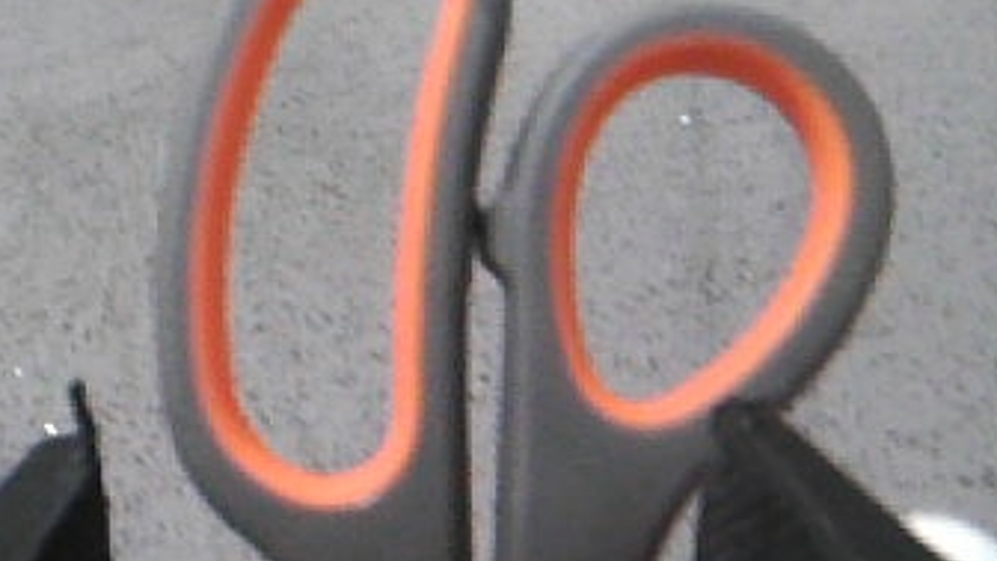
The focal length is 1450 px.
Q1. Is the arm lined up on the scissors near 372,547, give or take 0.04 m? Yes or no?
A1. Yes

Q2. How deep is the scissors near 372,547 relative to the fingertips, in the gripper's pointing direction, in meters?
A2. 0.020 m

